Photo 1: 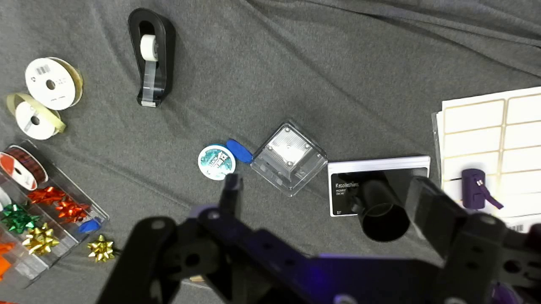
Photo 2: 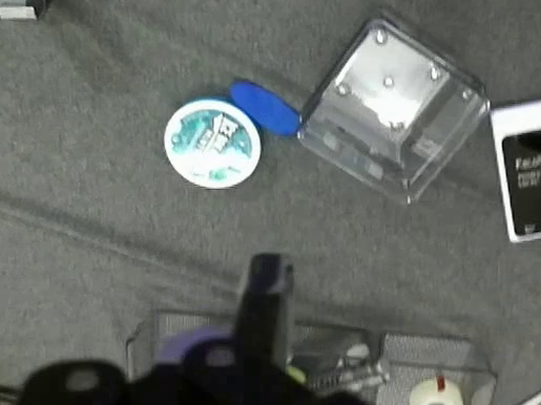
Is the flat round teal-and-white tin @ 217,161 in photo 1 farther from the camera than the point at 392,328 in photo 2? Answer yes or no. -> no
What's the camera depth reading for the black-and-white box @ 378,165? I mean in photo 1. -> around 629 mm
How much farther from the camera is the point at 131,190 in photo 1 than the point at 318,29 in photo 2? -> 102 mm
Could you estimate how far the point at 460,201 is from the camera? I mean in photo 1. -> around 655 mm
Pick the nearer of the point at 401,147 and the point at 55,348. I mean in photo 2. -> the point at 401,147
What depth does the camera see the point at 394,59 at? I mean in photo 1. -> around 552 mm
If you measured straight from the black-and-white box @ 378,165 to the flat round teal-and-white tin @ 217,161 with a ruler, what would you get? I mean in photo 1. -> around 329 mm
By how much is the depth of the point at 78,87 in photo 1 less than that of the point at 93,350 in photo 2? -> 176 mm
